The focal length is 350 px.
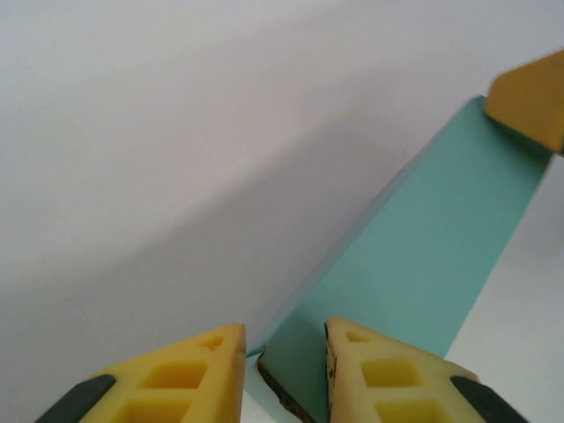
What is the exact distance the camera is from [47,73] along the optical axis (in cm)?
21.4

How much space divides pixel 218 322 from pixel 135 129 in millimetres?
128

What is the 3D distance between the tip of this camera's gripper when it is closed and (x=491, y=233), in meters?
0.090

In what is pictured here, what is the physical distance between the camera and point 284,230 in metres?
0.213

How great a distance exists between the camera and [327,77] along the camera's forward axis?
0.271 m

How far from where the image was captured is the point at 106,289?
0.176 m

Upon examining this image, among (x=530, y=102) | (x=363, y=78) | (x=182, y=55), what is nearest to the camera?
(x=530, y=102)

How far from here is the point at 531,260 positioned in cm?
25.1

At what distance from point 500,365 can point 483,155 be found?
0.483 feet

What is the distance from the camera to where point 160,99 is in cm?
22.7

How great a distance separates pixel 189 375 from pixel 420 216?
9.3 centimetres

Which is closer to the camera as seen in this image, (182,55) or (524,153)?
(524,153)

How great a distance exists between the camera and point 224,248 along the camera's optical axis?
200mm

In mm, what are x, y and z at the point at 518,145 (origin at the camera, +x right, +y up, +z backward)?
(107, 29, -152)

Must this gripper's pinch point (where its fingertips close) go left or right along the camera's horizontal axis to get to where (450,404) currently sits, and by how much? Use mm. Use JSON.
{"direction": "right", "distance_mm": 26}

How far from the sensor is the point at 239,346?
85 mm

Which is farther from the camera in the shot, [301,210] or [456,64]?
[456,64]

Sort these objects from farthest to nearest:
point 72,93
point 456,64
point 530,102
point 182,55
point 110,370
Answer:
point 456,64, point 182,55, point 72,93, point 530,102, point 110,370

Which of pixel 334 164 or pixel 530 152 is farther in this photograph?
pixel 334 164

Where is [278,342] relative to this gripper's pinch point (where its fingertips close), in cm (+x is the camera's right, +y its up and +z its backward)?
(-0.2, -0.1, -0.1)

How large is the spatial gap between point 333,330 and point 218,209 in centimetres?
13.7

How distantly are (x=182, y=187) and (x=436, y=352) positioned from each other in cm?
15.8

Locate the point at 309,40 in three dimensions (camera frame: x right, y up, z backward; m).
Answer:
(0.025, 0.140, -0.283)

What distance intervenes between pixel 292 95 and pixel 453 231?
0.555ft

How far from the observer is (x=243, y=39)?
0.871ft

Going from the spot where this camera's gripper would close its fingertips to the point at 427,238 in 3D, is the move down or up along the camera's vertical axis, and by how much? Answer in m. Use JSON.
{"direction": "up", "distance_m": 0.025}

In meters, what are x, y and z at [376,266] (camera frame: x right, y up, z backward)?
(0.032, -0.018, -0.112)
